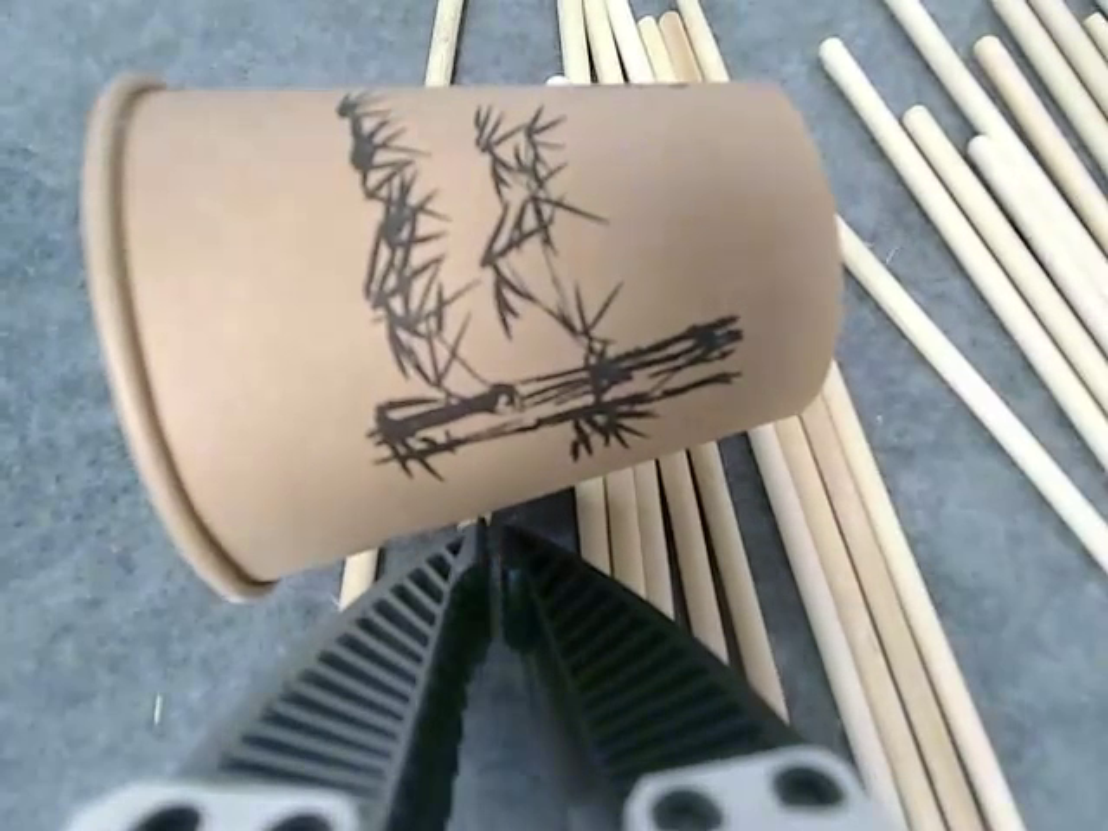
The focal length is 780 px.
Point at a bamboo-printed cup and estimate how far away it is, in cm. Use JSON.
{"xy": [468, 312], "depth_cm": 7.6}
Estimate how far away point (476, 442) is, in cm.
8.5
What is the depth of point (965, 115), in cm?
18.4
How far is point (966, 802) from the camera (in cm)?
14.3
